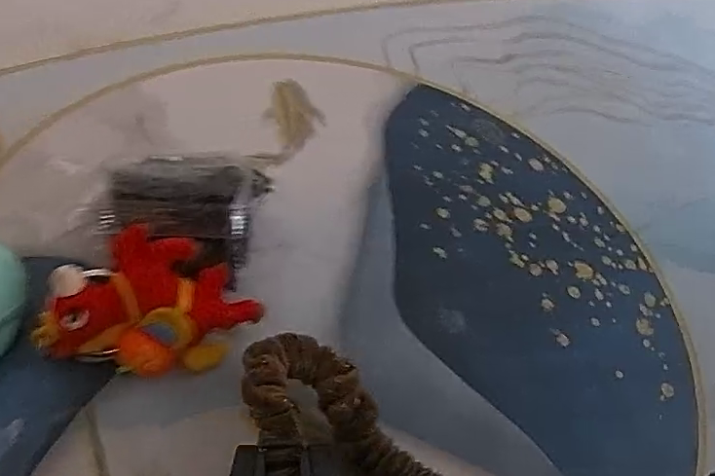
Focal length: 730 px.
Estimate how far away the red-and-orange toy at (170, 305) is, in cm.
18.4
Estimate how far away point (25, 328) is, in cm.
19.3
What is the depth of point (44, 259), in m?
0.208
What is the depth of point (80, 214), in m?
0.219
